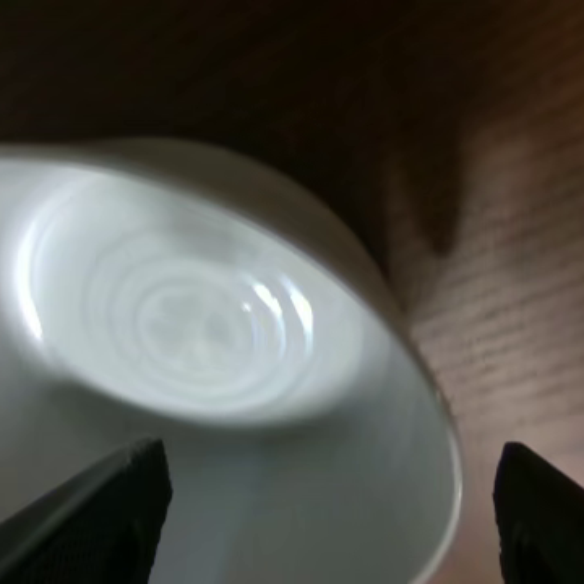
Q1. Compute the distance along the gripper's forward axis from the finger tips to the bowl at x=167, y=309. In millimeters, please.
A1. 45 mm

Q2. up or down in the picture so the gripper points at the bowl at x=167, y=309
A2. Up

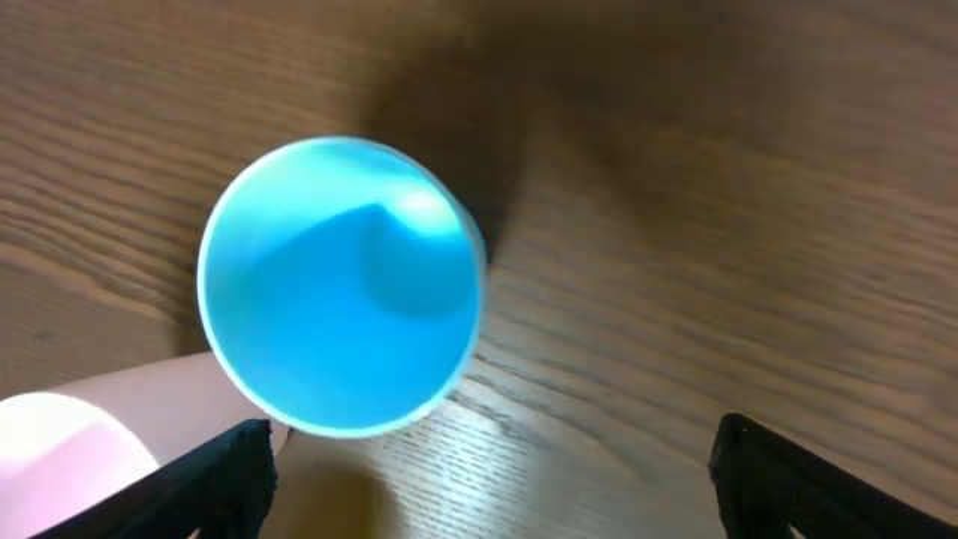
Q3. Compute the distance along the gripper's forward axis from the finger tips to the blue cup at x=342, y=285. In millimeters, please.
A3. 98 mm

